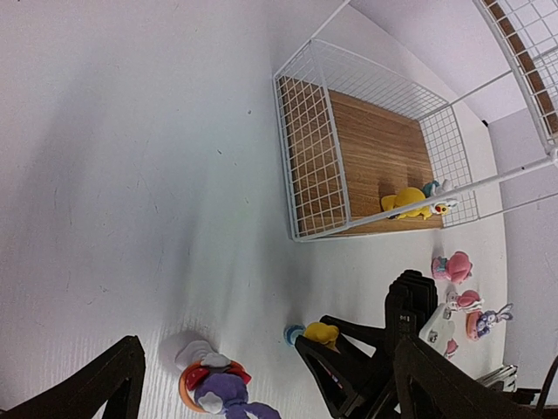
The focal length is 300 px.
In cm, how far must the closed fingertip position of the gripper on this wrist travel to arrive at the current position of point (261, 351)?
18.2

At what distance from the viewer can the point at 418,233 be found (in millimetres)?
408

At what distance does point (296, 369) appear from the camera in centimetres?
26.6

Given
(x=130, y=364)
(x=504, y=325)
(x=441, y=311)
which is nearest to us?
(x=130, y=364)

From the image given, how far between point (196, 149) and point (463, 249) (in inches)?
19.87

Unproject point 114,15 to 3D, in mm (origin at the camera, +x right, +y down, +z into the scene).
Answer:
(-175, -212, 254)

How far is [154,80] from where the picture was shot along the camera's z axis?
0.263 meters

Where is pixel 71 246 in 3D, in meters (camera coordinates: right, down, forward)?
(-0.158, 0.034, 0.198)

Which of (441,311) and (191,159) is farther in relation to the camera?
(191,159)

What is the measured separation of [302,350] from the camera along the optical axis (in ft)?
0.755

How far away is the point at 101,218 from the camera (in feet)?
0.705

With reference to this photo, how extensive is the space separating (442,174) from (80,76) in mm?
565

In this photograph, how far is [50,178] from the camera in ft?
0.651

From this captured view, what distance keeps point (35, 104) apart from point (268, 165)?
241 mm

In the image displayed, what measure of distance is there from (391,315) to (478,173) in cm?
64.1

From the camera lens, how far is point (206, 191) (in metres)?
0.266

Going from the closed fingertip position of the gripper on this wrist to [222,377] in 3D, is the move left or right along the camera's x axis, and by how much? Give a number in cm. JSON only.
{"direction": "left", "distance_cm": 3.2}

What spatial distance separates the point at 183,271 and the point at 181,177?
0.082 metres

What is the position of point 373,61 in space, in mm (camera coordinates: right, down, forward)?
(184, -255, 467)

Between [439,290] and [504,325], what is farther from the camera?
[504,325]

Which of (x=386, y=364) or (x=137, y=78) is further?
(x=137, y=78)

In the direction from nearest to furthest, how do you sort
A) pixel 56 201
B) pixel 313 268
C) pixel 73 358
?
pixel 73 358, pixel 56 201, pixel 313 268

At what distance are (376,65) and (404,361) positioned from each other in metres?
0.503

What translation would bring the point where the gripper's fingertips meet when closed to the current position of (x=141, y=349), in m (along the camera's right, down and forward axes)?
(-0.047, 0.001, 0.001)

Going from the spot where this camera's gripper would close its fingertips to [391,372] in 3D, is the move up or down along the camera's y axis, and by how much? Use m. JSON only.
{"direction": "down", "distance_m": 0.067}

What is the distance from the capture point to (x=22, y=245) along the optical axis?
176mm

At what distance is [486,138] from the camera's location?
71.8 centimetres
